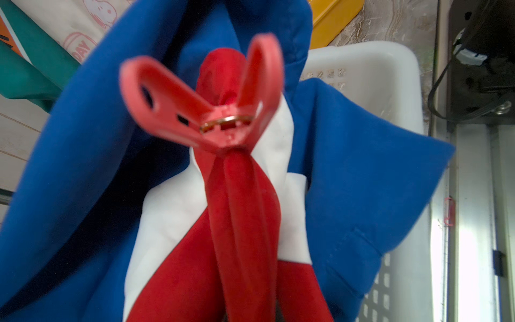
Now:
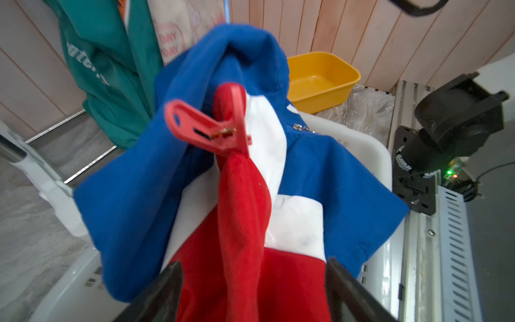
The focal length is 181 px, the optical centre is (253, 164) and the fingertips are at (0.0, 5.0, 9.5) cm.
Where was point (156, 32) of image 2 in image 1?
[68, 52]
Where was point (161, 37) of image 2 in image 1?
[75, 55]
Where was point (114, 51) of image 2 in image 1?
[49, 94]
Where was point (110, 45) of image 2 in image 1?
[39, 91]
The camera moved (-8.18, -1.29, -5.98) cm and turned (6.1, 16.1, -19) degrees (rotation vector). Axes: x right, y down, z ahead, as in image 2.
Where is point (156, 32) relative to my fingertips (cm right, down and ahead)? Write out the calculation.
In image 1: (68, 52)
Lens distortion: small
Corrected for the turn = (68, 52) rotated by (-6.1, -16.1, 19) degrees = (17, -35)
Parallax in x = 17 - 156 = -139 px
Pixels from centre = 17 - 253 = -236 px
Depth = (focal length × move right - pixels from centre × move ahead) / parallax = (181 × (-8.18) - (-236) × (-5.98)) / (-139) = (-1480.58 - 1411.28) / (-139) = -2891.86 / (-139) = 20.8 cm
Right of the camera ≈ -11.2 cm
Down from the camera ≈ -14.3 cm
Offset = (right, down, depth) - fingertips = (-11.2, -14.3, 20.8) - (0.0, 5.0, 9.5) = (-11.2, -19.3, 11.3) cm
Between the fingers? no
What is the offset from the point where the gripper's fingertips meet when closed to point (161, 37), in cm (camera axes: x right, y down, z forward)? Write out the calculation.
In image 1: (75, 55)
Lens distortion: small
Corrected for the turn = (75, 55) rotated by (-6.1, -16.1, 19) degrees = (26, -27)
Parallax in x = 26 - 161 = -135 px
Pixels from centre = 26 - 253 = -227 px
Depth = (focal length × move right - pixels from centre × move ahead) / parallax = (181 × (-8.18) - (-227) × (-5.98)) / (-135) = (-1480.58 - 1357.46) / (-135) = -2838.04 / (-135) = 21.0 cm
Right of the camera ≈ -10.7 cm
Down from the camera ≈ -13.8 cm
Offset = (right, down, depth) - fingertips = (-10.7, -13.8, 21.0) - (0.0, 5.0, 9.5) = (-10.7, -18.8, 11.5) cm
Between the fingers? no
